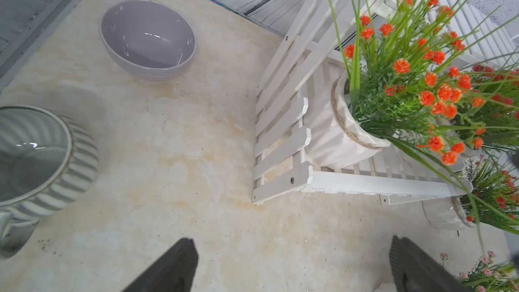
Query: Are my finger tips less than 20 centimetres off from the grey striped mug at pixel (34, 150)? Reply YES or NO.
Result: NO.
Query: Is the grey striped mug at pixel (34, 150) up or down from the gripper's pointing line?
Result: For pointing at the grey striped mug at pixel (34, 150), the required vertical shift in the gripper's own frame is down.
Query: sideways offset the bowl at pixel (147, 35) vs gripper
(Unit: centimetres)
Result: For the bowl at pixel (147, 35): 22.0 centimetres to the left.
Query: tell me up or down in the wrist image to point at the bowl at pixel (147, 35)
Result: Nudge it up.
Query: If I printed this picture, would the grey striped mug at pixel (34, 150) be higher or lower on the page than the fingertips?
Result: The grey striped mug at pixel (34, 150) is higher in the picture.
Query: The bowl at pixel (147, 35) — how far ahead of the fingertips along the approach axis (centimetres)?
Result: 29.6 centimetres or so.
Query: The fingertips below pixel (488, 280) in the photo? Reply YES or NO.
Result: NO.
